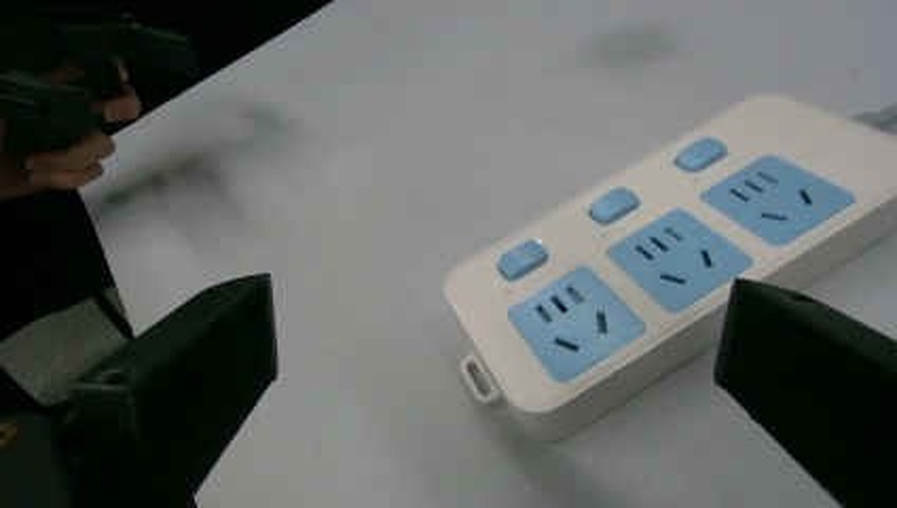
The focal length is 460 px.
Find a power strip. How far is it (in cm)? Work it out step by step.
Pixel: (758, 202)
Edges: (467, 380), (867, 127)
Size in pixels = sqrt((867 - 467)**2 + (380 - 127)**2) = 473 px
True size ~ 17.5 cm
Distance = focal length * true size / size in pixels = 460 * 17.5 / 473 = 17.0 cm
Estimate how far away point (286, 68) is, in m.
0.47
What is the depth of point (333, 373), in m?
0.21
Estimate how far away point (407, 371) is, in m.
0.20
